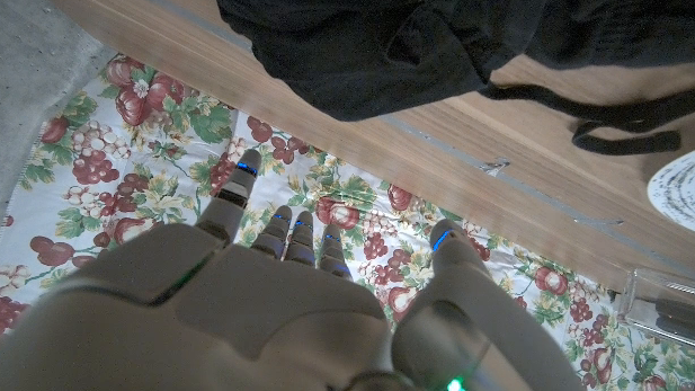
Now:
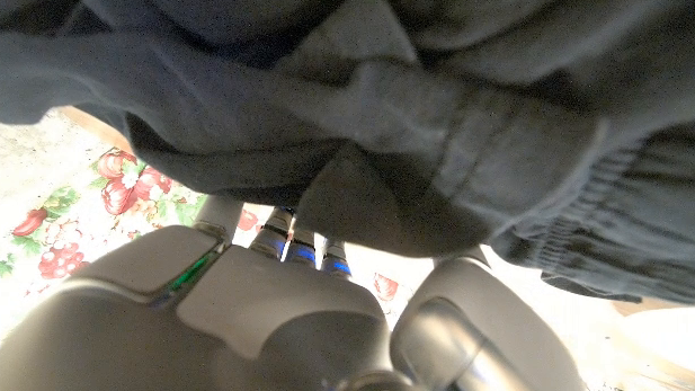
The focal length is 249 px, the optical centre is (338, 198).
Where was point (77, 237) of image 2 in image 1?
[102, 145]
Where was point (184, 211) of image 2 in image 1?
[199, 122]
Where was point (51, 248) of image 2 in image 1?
[80, 155]
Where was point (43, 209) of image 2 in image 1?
[64, 117]
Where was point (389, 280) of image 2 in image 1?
[403, 190]
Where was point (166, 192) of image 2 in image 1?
[178, 102]
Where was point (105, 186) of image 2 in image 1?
[118, 95]
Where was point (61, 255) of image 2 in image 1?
[91, 162]
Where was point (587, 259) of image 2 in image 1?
[657, 21]
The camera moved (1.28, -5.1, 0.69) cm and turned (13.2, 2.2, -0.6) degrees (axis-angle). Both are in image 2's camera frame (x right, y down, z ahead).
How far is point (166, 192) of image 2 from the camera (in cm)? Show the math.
Match in image 1: (178, 102)
Lens distortion: small, but non-square pixels can throw off triangulation
Depth ≈ 50.6 cm
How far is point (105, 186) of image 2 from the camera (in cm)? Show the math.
Match in image 1: (118, 95)
Lens distortion: small, but non-square pixels can throw off triangulation
Depth ≈ 46.5 cm
